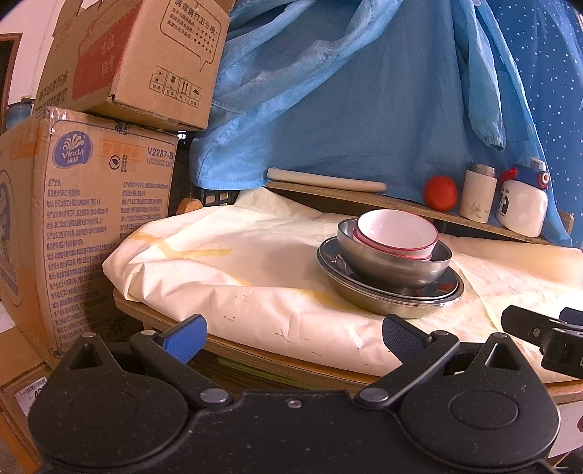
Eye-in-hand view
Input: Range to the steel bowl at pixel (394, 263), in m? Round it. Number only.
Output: 0.24
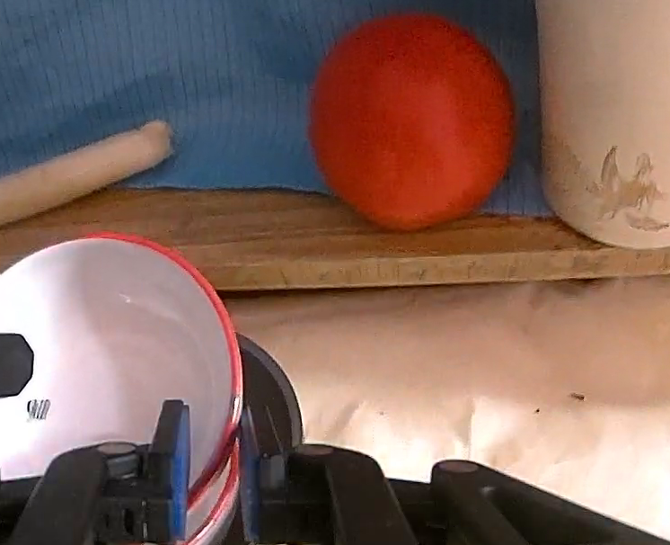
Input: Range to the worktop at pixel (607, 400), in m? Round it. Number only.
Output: 0.23
